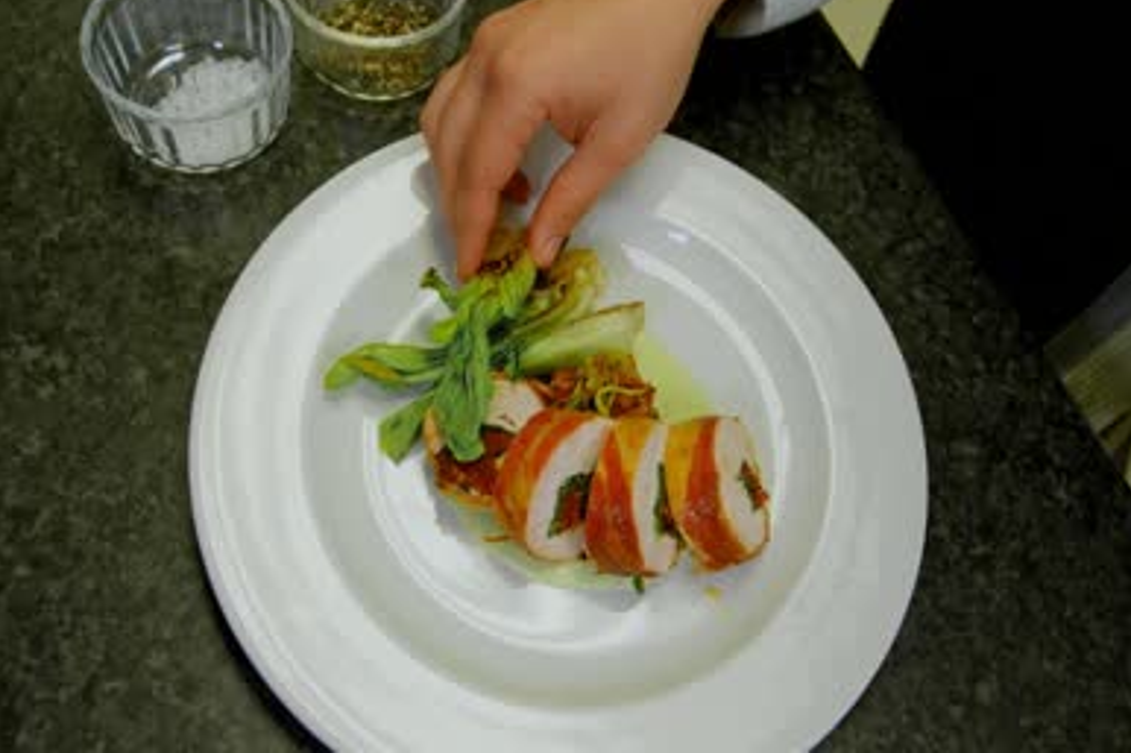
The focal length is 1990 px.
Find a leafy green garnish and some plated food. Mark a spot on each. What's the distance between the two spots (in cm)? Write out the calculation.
Leafy green garnish: at (490, 341), depth ≈ 79.5 cm
Plated food: at (566, 423), depth ≈ 76.5 cm
Gap in the image plane ≈ 4.5 cm
Depth gap = 79.5 - 76.5 = 3.0 cm
Distance = √(gap in the image plane² + depth gap²) = √(4.5² + 3.0²) = 5.4 cm
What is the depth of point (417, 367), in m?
0.78
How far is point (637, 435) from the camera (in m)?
0.76
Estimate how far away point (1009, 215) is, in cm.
94.1
